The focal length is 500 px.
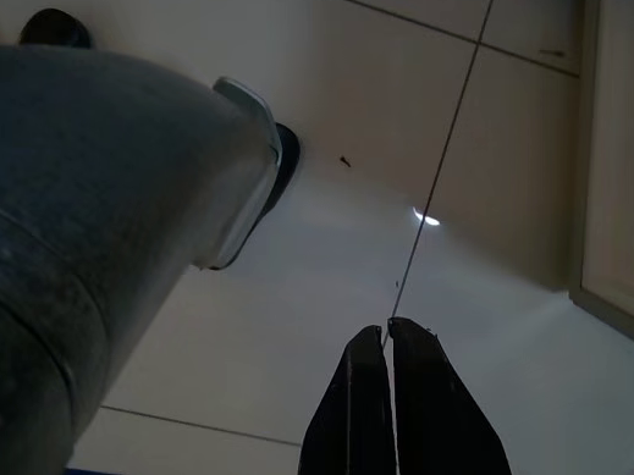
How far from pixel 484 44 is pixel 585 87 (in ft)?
0.417

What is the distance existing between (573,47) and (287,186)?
0.385m

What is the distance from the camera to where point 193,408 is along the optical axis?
692mm

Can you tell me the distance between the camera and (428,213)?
0.626 m

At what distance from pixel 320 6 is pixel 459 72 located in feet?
0.597

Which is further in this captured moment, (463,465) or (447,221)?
(447,221)

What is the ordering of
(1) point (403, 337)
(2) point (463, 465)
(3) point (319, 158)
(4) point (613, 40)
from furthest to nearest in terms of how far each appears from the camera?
(3) point (319, 158) → (4) point (613, 40) → (1) point (403, 337) → (2) point (463, 465)

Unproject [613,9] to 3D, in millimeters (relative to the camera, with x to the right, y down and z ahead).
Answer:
(305, -234, 495)

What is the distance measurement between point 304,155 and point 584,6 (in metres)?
0.377

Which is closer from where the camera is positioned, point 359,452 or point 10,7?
point 359,452

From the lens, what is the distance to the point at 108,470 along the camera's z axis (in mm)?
714

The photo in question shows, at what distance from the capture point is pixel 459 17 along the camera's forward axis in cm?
58.1

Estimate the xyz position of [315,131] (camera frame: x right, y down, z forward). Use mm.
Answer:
(-1, -129, 608)

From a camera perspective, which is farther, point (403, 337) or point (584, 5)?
point (584, 5)

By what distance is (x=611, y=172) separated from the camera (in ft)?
1.660

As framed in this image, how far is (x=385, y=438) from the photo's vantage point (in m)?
0.073

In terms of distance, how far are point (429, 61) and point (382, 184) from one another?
15.7 centimetres

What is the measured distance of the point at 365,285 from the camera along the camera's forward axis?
0.645 m

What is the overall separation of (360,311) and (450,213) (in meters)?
0.173

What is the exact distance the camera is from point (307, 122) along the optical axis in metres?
0.606

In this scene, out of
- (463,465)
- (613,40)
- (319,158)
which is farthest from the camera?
(319,158)

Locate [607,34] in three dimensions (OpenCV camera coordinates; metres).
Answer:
(0.305, -0.212, 0.505)

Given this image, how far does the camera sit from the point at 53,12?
1.879ft
